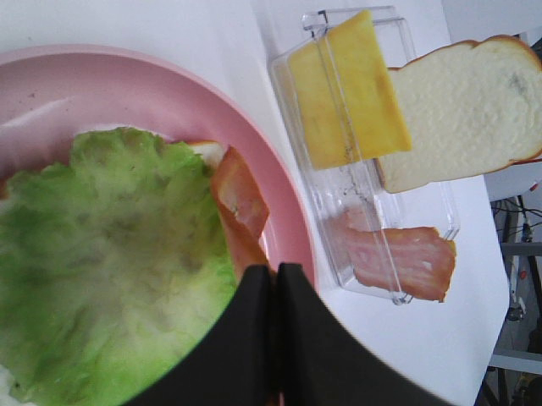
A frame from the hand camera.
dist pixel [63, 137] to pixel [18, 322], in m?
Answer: My estimate is 0.073 meters.
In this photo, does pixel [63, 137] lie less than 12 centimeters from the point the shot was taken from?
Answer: no
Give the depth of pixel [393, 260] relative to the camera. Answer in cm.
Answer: Estimated at 26.8 centimeters.
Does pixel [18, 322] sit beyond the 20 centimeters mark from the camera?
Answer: no
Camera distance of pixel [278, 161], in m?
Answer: Roughly 0.227 meters from the viewpoint.
